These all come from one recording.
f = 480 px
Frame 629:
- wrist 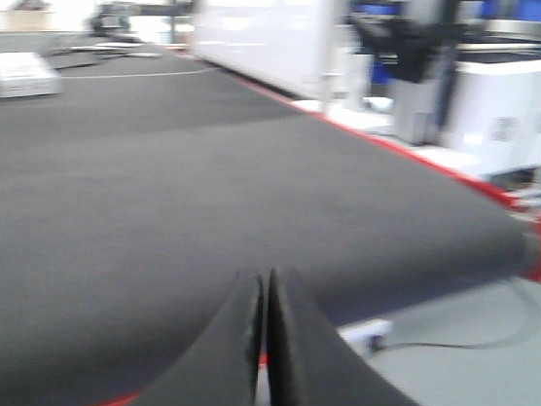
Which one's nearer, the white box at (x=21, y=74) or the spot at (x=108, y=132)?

the spot at (x=108, y=132)

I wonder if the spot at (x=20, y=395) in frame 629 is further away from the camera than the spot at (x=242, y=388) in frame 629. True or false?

true

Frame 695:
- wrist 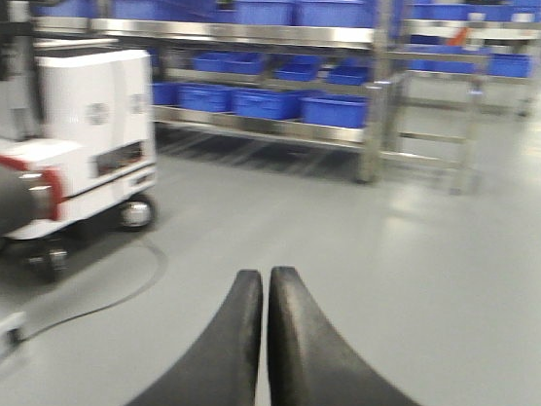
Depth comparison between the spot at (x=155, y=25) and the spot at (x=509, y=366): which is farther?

the spot at (x=155, y=25)

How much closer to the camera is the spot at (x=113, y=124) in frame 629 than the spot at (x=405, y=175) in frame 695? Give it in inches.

81.1 inches

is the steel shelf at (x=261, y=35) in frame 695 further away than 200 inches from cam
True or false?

false

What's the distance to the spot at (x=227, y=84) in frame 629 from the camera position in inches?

approx. 58.6 inches

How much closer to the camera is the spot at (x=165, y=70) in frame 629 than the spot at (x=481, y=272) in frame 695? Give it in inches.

10.7 inches

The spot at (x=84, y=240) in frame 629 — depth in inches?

approx. 21.2 inches

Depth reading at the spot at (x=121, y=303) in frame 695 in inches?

approx. 70.2 inches

